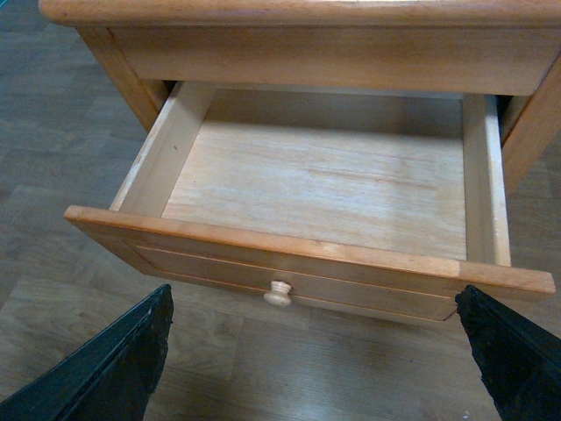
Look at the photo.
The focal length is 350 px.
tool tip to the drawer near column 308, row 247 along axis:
12.4 centimetres
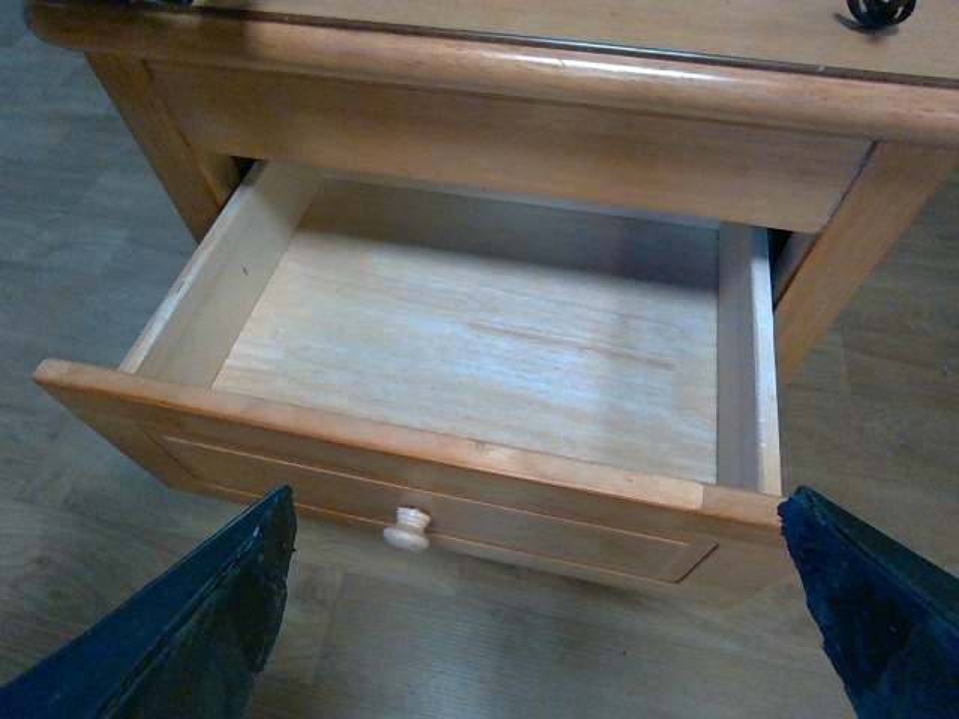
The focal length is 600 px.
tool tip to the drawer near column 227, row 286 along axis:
29.0 centimetres
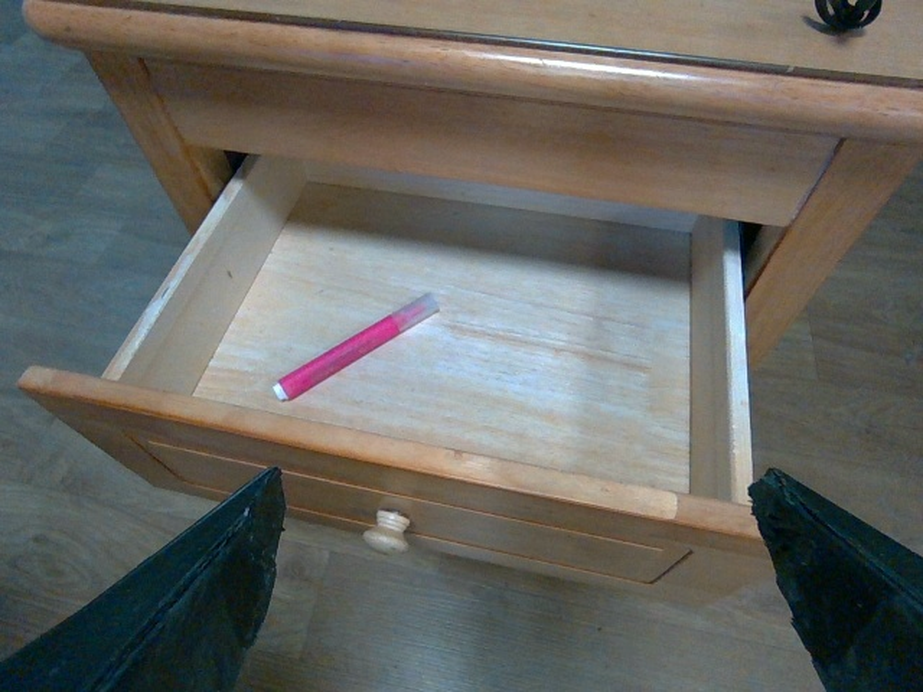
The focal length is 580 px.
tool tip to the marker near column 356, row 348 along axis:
27.2 centimetres
